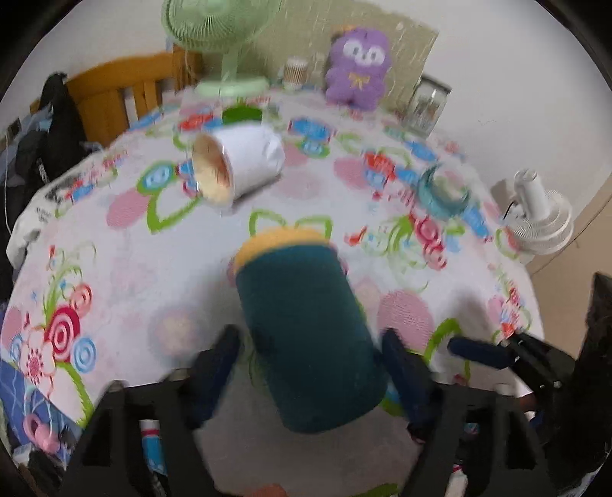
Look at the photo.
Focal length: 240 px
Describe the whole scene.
A table with a colorful floral cover holds a dark teal bottle-shaped object, a white cup on its side, a purple plush toy, a glass jar and some other small items. A pale green fan stands at the far end near a wooden chair, and a small white fan is at the right. Black gripper fingers reach in from the bottom of the view.
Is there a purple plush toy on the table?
Yes, there is a purple plush toy on the table.
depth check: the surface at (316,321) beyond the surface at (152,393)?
yep
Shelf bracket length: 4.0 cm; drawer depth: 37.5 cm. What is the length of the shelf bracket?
4.0 cm
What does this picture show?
It shows a black gripper over a flower-patterned table with various household items on it.
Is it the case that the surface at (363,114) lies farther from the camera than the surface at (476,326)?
yep
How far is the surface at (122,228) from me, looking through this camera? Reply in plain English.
It's roughly 6.9 inches from the lens.
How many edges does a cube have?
Twelve edges
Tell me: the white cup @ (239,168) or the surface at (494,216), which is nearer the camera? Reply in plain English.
I'd say the white cup @ (239,168).
